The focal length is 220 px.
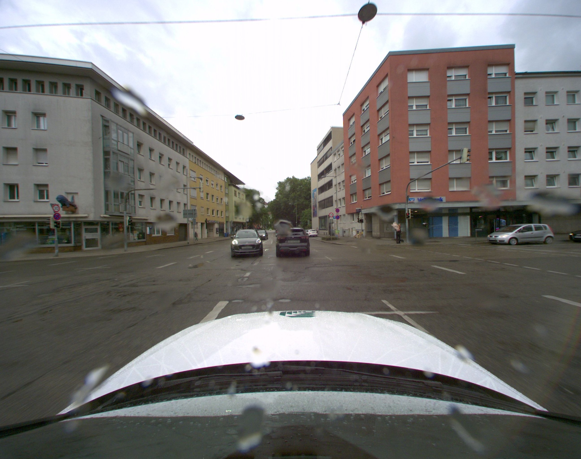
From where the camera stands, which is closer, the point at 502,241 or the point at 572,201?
the point at 502,241

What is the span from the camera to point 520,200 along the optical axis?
67.2 feet

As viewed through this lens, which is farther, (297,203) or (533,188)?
(297,203)

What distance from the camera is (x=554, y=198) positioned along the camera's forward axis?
2183cm

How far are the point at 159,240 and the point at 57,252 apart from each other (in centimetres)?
1143

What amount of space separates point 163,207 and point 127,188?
611cm

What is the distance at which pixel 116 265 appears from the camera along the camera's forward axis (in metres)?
10.3

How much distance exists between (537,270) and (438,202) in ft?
51.5

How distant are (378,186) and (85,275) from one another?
975 inches

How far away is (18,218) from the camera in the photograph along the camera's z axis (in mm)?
17838

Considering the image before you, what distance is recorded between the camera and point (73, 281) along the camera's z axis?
685 cm

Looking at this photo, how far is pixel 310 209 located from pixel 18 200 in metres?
58.5

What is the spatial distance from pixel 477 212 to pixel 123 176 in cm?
3558

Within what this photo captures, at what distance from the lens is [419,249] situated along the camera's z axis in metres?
14.0

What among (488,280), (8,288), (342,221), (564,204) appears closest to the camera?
(488,280)

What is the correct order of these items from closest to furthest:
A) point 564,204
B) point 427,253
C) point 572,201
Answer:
point 427,253, point 572,201, point 564,204

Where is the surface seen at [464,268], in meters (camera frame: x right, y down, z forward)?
(5.84, 1.36, 7.47)

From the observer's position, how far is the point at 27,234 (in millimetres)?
19654

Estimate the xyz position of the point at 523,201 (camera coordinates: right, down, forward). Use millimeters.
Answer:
(21549, -2505, 20466)

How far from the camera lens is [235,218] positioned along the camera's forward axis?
56.7m

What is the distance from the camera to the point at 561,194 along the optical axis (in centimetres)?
2180

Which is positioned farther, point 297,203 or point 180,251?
point 297,203

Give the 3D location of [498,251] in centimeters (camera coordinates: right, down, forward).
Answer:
(1077, 122, 1146)
